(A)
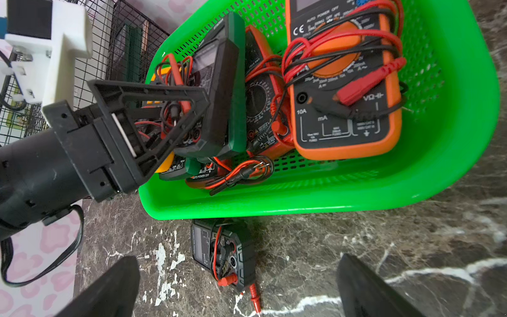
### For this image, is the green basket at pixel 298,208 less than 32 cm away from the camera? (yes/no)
Yes.

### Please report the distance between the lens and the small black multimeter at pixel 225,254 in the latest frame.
About 24.9 cm.

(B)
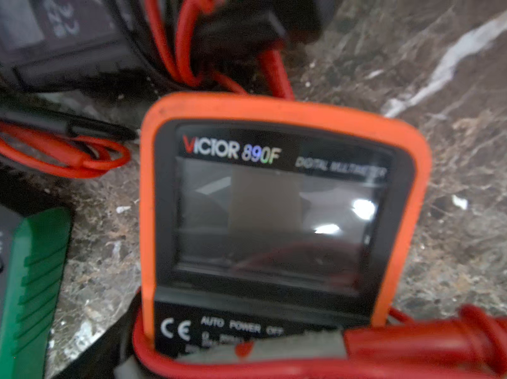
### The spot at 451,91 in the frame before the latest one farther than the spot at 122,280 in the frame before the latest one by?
About 5.7 cm.

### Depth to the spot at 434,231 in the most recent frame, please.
About 10.0 cm.

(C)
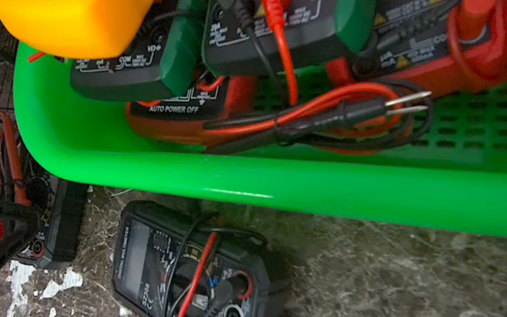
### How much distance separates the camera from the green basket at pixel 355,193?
About 13.7 cm.

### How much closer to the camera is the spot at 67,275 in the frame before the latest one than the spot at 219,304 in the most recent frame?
6.6 cm.

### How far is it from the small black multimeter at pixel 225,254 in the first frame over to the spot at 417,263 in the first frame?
About 18.5 cm.

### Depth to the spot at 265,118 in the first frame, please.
About 25.6 cm.

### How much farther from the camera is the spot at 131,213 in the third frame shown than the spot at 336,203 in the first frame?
8.1 cm.

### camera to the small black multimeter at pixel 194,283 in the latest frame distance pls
About 19.1 cm.

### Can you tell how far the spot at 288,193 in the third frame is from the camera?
About 14.4 cm.

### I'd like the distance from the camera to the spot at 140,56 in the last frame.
About 20.0 cm.

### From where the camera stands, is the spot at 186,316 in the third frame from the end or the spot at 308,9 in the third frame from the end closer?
The spot at 308,9 in the third frame from the end.

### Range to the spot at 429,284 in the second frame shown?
About 10.6 cm.

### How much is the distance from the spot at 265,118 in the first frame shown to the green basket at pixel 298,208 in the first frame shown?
About 11.8 cm.

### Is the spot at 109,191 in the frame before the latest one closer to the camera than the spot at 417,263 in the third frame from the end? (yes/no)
Yes.

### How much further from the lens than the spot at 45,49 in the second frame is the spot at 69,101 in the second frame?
About 3.3 cm.

